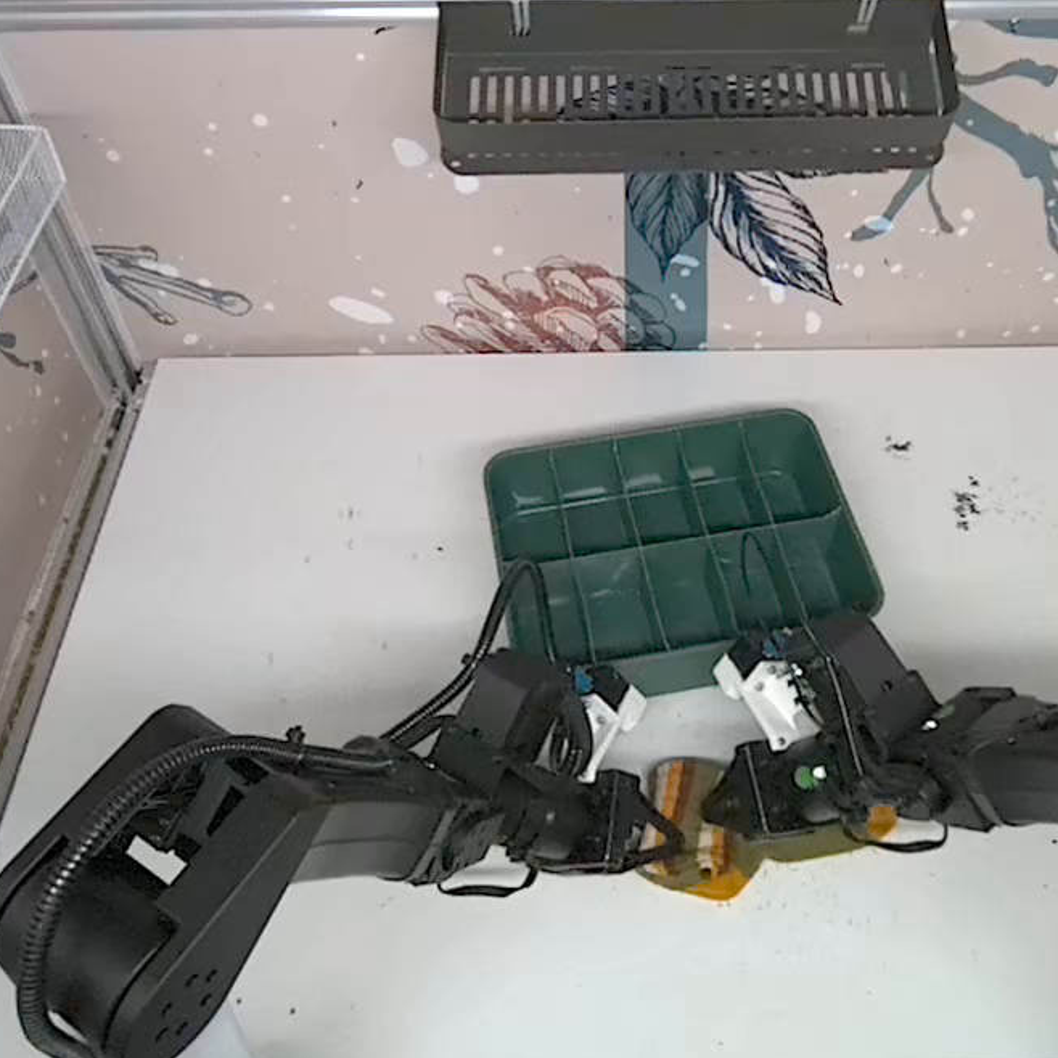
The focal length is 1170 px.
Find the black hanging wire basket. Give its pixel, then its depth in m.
(518, 87), 0.952 m
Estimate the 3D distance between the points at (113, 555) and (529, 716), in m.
0.52
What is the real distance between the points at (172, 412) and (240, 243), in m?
0.20
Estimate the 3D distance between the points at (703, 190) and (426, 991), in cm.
73.6
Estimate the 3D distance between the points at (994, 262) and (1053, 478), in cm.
23.3
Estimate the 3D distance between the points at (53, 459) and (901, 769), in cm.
89.1
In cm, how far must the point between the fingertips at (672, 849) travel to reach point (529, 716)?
19.8
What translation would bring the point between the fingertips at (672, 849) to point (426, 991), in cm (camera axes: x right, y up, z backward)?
-17.7, -8.3, 5.2
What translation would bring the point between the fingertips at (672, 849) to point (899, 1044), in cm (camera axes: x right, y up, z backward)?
15.5, -11.3, 6.8
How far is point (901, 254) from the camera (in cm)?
118.2
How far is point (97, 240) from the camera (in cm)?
114.8
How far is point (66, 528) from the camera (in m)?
1.16
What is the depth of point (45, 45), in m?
0.99
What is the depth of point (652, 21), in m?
0.94
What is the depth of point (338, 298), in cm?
120.8
